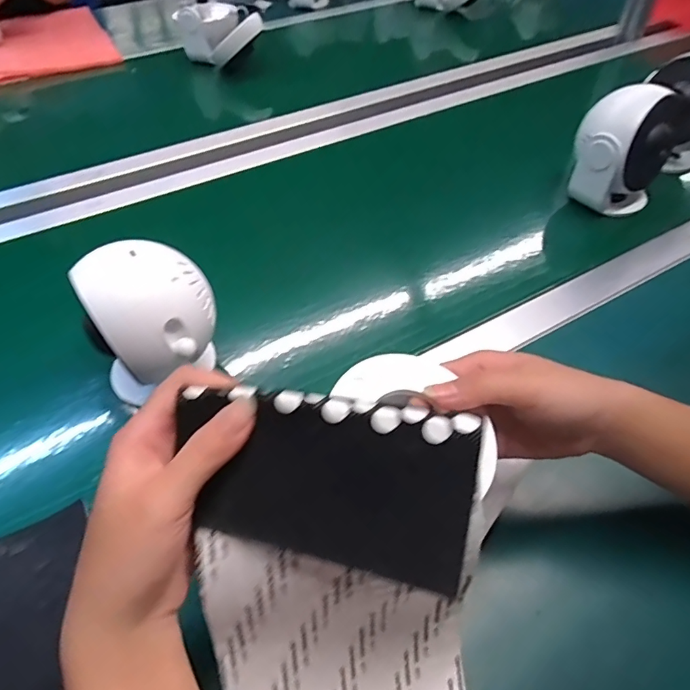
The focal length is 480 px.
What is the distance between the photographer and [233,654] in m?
0.25

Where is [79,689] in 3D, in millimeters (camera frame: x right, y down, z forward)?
(-105, 136, 189)

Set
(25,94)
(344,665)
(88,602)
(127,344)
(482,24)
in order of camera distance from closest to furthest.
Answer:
(88,602) → (344,665) → (127,344) → (25,94) → (482,24)

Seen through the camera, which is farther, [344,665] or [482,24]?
[482,24]

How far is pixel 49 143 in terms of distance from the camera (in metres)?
1.06

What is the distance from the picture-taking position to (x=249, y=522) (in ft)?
0.69

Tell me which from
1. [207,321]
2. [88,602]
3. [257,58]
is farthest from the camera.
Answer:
[257,58]

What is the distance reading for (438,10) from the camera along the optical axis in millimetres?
1122

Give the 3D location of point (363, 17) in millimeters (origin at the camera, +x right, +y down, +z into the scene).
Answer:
(47, -829, 1216)

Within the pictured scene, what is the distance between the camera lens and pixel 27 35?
3.247 feet

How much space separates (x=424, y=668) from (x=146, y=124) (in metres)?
1.13

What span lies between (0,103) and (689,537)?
131.3 centimetres

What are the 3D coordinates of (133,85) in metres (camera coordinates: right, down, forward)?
(-0.436, -0.534, 0.989)

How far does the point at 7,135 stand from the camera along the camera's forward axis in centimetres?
102.8

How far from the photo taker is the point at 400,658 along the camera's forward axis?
0.27 meters

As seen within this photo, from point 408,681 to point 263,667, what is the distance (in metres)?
0.09

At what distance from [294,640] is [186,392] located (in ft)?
0.48

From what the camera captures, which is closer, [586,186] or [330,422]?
[330,422]

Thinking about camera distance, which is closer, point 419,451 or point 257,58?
point 419,451

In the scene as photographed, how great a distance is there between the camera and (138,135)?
106.6cm

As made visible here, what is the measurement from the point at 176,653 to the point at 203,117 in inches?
41.13

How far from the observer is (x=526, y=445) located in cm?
28.9

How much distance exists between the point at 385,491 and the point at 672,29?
158.9 cm
